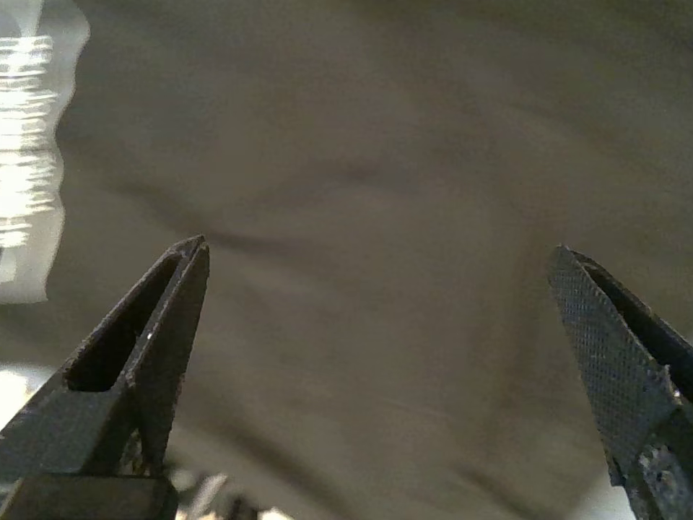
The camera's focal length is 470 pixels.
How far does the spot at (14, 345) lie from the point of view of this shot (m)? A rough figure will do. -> Roughly 0.26 metres.
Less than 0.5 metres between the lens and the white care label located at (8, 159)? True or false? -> True.
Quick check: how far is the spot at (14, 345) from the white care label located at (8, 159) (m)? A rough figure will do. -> Roughly 0.11 metres.
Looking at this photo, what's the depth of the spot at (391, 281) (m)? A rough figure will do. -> Roughly 0.20 metres.
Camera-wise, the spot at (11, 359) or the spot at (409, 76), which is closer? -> The spot at (409, 76).
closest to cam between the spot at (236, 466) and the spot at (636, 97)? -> The spot at (636, 97).
